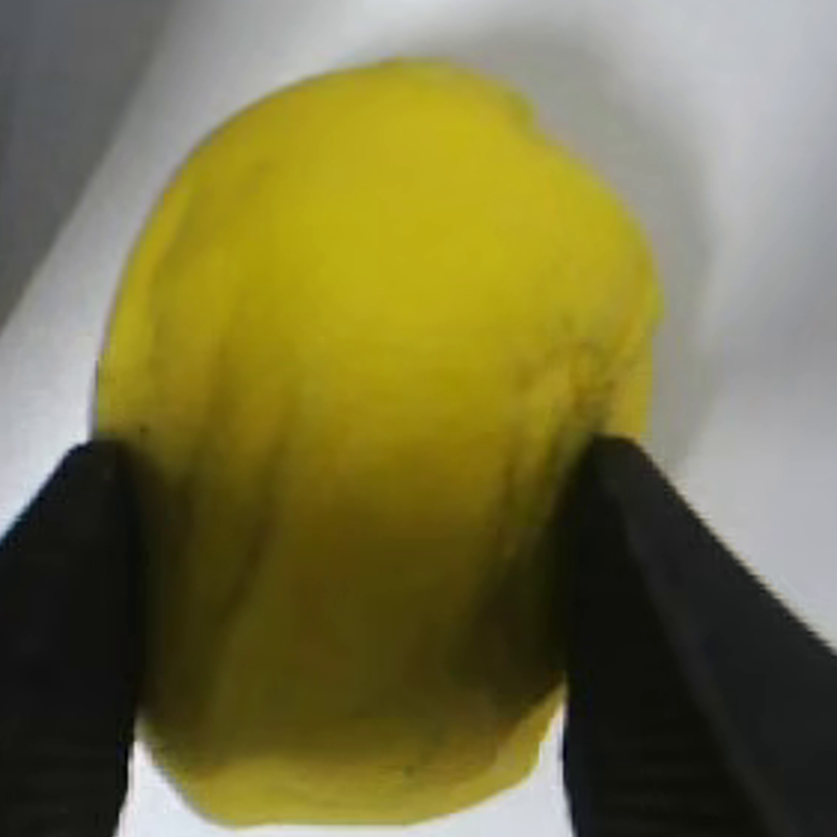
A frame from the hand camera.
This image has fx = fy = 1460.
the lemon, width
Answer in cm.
3.9 cm
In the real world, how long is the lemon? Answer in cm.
6.4 cm
